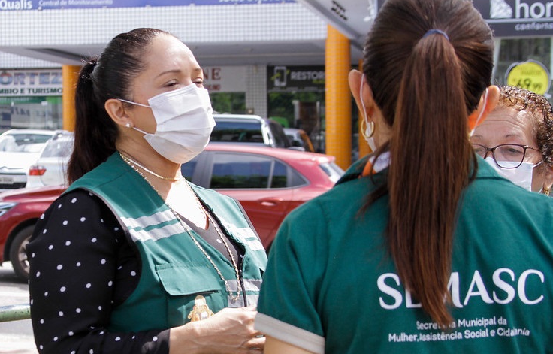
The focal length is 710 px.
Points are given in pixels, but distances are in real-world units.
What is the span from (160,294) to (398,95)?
35.6 inches

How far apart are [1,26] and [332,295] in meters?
19.5

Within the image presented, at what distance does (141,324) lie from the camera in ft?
6.18

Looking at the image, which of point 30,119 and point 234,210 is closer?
point 234,210

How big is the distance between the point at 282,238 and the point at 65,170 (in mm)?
1271

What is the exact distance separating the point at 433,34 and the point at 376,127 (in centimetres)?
22

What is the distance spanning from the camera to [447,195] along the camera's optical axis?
130 cm

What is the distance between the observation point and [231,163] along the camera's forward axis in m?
7.73

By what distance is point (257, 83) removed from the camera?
2351 centimetres

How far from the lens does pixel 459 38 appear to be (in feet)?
4.37

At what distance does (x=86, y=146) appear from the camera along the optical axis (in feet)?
7.39

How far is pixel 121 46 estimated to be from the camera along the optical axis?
2.14 m

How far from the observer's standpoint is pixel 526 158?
2.61 m

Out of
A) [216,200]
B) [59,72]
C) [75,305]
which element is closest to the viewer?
[75,305]

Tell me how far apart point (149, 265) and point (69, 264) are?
0.20 m

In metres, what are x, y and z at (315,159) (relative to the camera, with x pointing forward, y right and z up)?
(7.80, 0.43, 0.19)

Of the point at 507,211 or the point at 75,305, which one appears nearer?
the point at 507,211

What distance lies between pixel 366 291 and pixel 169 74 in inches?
44.9

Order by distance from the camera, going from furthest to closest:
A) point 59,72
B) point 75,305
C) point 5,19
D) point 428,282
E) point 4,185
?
point 59,72 > point 5,19 > point 4,185 > point 75,305 > point 428,282

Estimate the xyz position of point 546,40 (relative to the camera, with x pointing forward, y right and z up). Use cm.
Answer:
(1163, 441, 223)

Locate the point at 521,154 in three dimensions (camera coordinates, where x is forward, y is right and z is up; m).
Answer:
(2.60, 0.89, 0.08)

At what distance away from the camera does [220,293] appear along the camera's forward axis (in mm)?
2014

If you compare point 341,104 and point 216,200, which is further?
point 341,104
